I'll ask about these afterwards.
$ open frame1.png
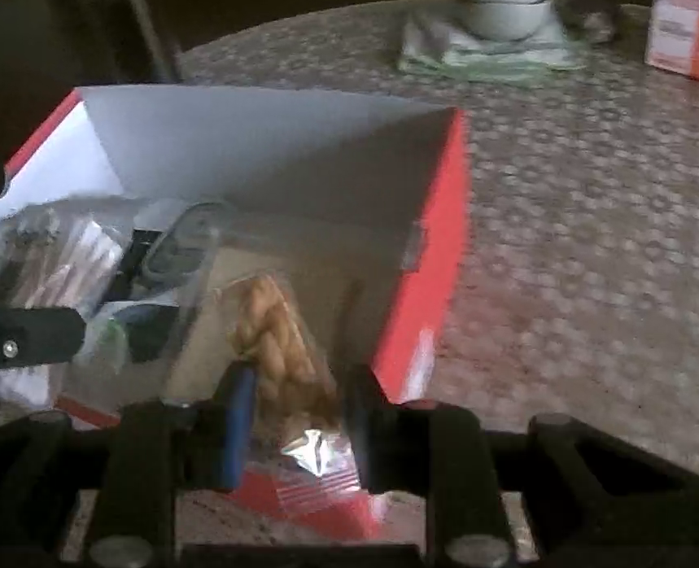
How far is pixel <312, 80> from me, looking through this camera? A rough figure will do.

about 54 cm

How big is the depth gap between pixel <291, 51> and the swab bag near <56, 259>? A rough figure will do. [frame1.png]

about 38 cm

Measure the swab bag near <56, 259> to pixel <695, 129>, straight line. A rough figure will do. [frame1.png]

about 47 cm

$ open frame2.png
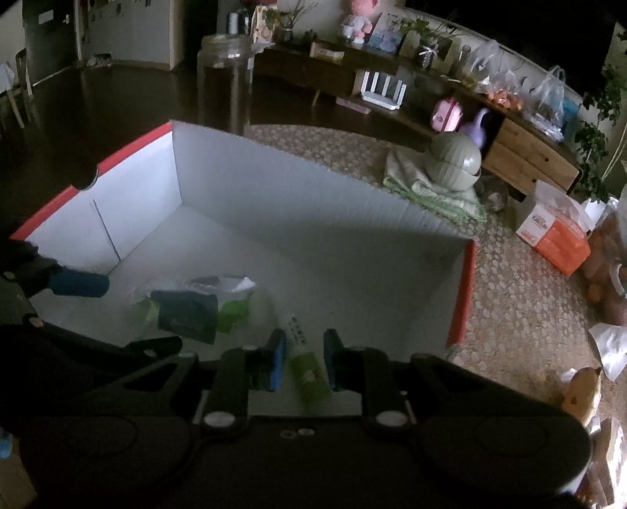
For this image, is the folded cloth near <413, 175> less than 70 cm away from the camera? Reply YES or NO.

YES

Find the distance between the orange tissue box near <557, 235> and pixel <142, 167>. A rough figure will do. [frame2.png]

about 54 cm

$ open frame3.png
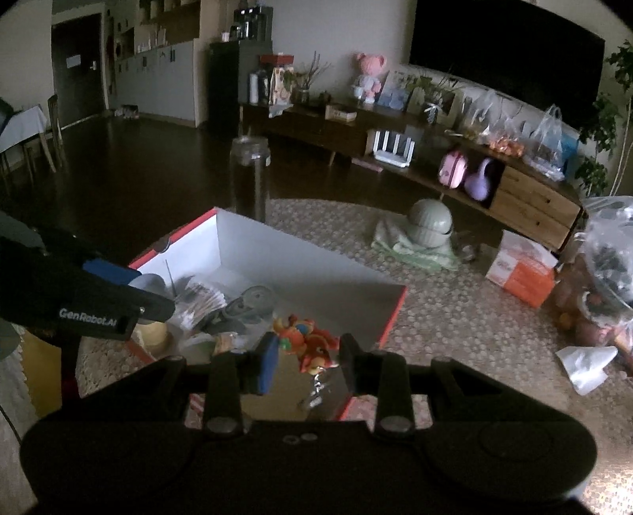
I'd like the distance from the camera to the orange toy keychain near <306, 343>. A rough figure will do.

about 15 cm

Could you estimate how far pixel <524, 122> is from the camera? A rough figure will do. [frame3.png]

about 122 cm

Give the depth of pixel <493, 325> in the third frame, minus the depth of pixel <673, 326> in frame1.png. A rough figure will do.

8 cm

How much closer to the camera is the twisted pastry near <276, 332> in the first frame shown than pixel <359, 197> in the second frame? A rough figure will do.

5 cm

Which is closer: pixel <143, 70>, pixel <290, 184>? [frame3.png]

pixel <290, 184>

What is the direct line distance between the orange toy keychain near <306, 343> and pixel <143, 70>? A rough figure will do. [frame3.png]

about 411 cm

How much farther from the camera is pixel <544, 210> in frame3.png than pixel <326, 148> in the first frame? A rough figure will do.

81 cm

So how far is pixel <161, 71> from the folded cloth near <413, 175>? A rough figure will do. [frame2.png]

about 296 cm

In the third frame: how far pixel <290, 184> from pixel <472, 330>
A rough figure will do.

about 154 cm

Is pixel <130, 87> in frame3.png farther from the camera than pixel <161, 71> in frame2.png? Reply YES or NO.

YES

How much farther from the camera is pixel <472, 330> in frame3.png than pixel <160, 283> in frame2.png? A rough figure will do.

22 cm

